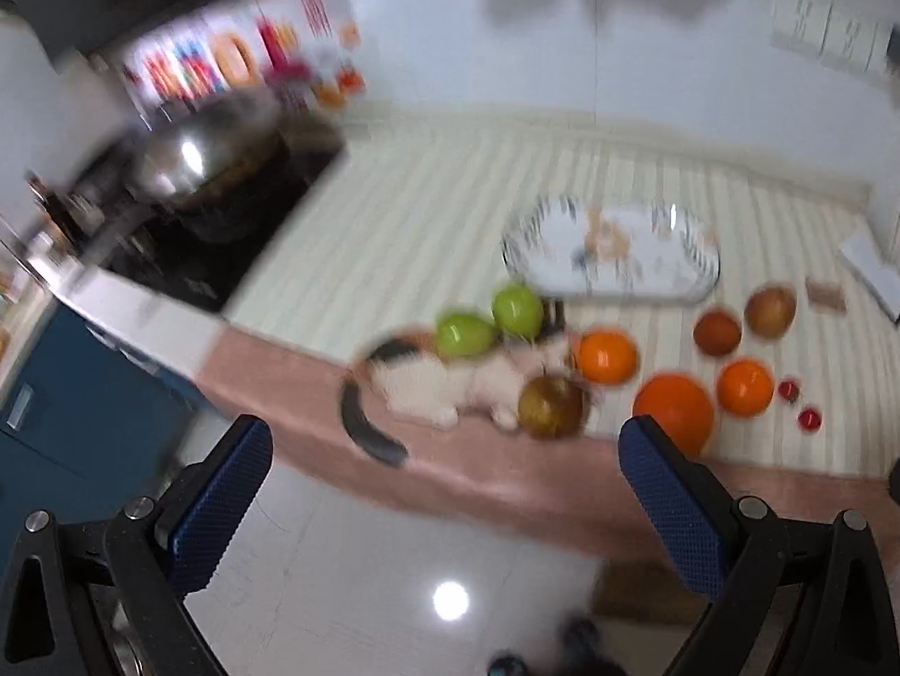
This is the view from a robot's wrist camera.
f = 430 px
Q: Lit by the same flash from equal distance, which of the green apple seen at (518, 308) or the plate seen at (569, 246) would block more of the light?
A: the plate
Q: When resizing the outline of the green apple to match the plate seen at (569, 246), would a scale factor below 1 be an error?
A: yes
